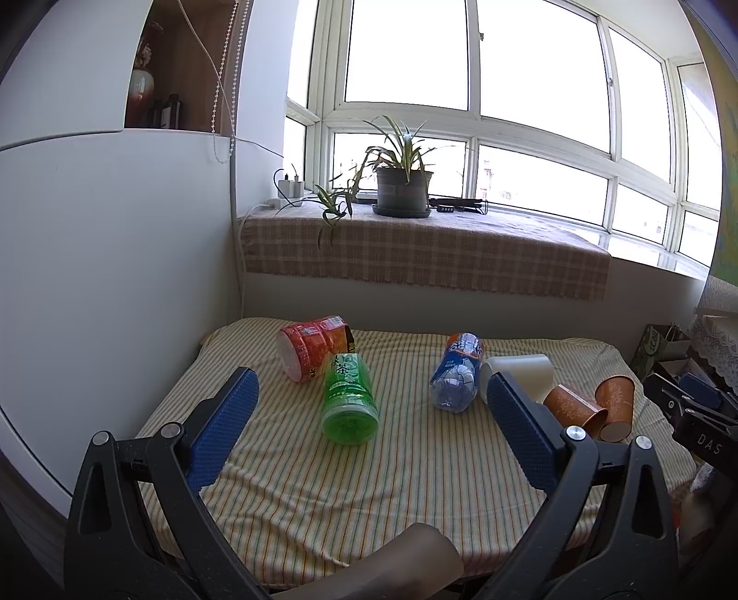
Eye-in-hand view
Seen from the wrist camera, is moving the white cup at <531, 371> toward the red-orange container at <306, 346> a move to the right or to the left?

left

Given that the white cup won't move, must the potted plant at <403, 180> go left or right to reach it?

right

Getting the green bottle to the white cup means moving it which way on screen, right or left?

right

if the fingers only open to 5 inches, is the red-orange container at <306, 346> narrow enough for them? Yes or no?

yes

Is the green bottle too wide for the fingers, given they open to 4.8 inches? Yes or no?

no

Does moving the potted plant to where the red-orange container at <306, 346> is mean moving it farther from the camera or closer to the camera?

closer

